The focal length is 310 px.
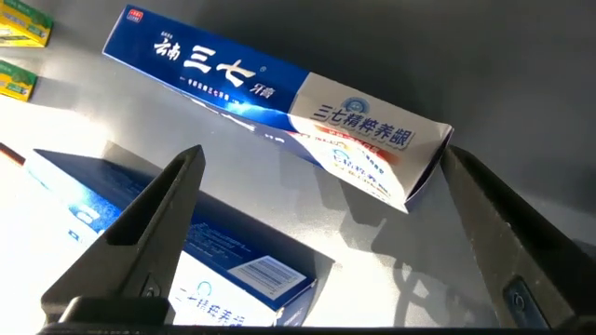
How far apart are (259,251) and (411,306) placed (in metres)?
0.101

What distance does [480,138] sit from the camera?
0.572ft

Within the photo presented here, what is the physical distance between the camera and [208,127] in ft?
0.840

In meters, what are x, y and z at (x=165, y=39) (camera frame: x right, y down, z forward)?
(-0.087, -0.089, 0.209)

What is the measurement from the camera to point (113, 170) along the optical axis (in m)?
0.274

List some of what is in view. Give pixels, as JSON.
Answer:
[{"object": "back box", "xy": [278, 102]}]

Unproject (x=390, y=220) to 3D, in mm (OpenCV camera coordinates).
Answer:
(58, 30, 184)

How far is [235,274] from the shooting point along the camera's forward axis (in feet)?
0.545

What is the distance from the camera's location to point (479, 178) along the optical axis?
102mm

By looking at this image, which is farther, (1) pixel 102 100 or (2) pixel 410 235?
(1) pixel 102 100

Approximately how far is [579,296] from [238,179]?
20.1cm

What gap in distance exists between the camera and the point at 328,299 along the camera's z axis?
0.197m

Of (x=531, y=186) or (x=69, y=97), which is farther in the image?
(x=69, y=97)

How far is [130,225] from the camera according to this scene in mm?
86

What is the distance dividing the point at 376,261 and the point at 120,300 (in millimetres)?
150

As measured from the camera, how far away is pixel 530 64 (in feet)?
0.566

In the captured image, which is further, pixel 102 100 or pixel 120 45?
pixel 102 100
